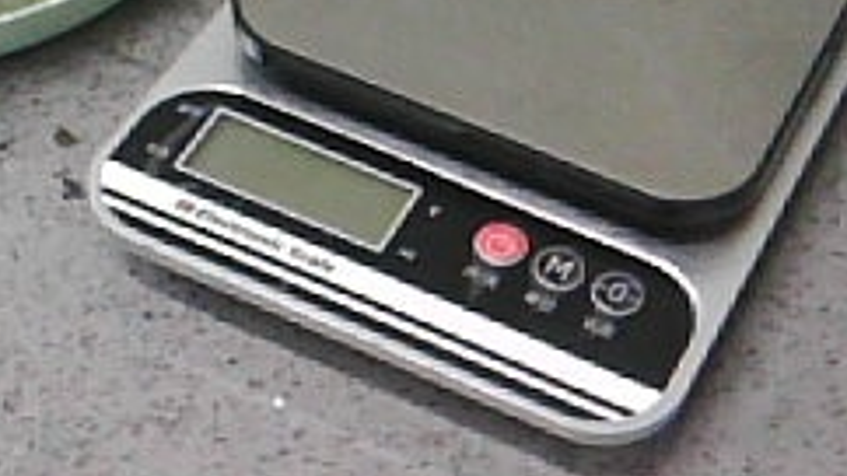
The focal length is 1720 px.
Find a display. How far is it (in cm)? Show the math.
Location: (285, 173)
Opposite edges: (198, 140), (399, 221)
Apparent size = sqrt((399 - 198)**2 + (221 - 140)**2) = 217 px
Real size ~ 5.3 cm
Distance = focal length * real size / apparent size = 1720 * 5.3 / 217 = 42.0 cm
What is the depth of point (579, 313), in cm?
38.1
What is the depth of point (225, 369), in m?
0.394
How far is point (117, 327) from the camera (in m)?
0.399
